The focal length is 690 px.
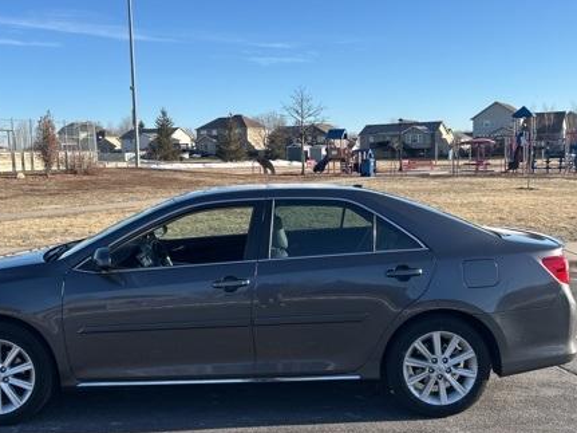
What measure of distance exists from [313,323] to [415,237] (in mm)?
935

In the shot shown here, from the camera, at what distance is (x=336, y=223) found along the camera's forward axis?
5.02 metres

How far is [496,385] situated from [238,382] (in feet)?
6.78

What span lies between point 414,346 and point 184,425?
5.38ft

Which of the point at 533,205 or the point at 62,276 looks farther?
the point at 533,205

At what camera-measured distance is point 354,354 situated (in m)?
4.69

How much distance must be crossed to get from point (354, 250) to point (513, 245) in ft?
3.73

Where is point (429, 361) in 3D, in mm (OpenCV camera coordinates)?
(955, 983, 4716)

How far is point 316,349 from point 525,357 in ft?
4.76

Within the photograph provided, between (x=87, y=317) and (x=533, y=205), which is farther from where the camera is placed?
(x=533, y=205)

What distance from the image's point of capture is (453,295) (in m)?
4.66

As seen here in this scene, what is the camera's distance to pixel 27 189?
29.2m

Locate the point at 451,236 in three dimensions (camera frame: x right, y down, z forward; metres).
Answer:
(1.14, 0.14, 4.85)

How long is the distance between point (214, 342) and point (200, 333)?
12 cm

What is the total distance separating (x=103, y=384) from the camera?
464 centimetres

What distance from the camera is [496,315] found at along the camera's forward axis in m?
4.71

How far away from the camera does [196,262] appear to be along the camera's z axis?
4970 mm

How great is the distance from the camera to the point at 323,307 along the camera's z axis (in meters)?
4.62

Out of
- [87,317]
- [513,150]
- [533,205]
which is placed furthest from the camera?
[513,150]

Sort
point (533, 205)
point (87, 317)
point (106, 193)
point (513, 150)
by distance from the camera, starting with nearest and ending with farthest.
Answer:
point (87, 317) → point (533, 205) → point (106, 193) → point (513, 150)

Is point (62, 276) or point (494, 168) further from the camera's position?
point (494, 168)

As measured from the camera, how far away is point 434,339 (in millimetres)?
4697

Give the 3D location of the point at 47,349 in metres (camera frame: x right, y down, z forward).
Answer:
(-1.62, 0.89, 4.62)
